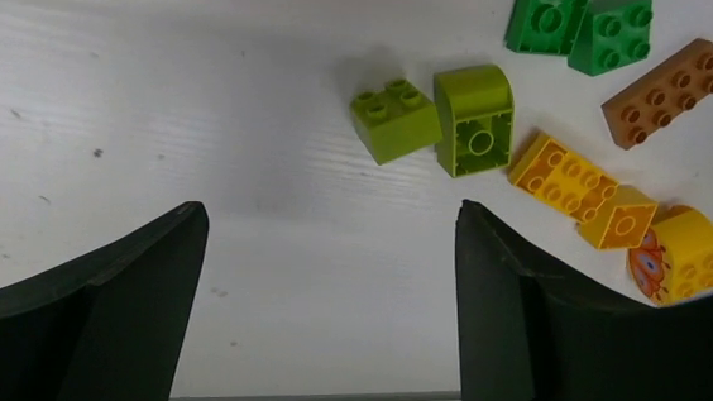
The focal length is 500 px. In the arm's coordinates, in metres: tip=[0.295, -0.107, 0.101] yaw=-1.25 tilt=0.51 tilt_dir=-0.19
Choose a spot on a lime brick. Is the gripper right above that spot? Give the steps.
Lime brick: pixel (397, 123)
Going straight down, the gripper lands at: (267, 113)
Gap right in the picture: about 0.051 m
Gap up in the picture: about 0.002 m
Picture right, in the arm's axes = (cos(yaw), sin(yaw)) = (cos(-1.25), sin(-1.25)) = (0.315, -0.949)
Picture up, in the arm's axes = (-sin(yaw), cos(yaw)) = (0.949, 0.315)
Move = gap right * picture right + gap up * picture up = 0.051 * (0.315, -0.949) + 0.002 * (0.949, 0.315) = (0.018, -0.048) m
Target = tip + move = (0.295, -0.107) + (0.018, -0.048) = (0.313, -0.155) m
Length of the move = sqrt(0.018^2 + (-0.048)^2) = 0.051 m
Lined up (within 0.02 m)? 0.051 >= 0.02, so no
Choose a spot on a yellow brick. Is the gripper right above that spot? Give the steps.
Yellow brick: pixel (560, 177)
Going straight down, the gripper lands at: (267, 113)
Gap right in the picture: about 0.154 m
Gap up in the picture: about -0.044 m
Picture right, in the arm's axes = (cos(yaw), sin(yaw)) = (cos(-1.25), sin(-1.25)) = (0.315, -0.949)
Picture up, in the arm's axes = (-sin(yaw), cos(yaw)) = (0.949, 0.315)
Move = gap right * picture right + gap up * picture up = 0.154 * (0.315, -0.949) + (-0.044) * (0.949, 0.315) = (0.007, -0.160) m
Target = tip + move = (0.295, -0.107) + (0.007, -0.160) = (0.302, -0.267) m
Length of the move = sqrt(0.007^2 + (-0.160)^2) = 0.160 m
Lined up (within 0.02 m)? 0.160 >= 0.02, so no
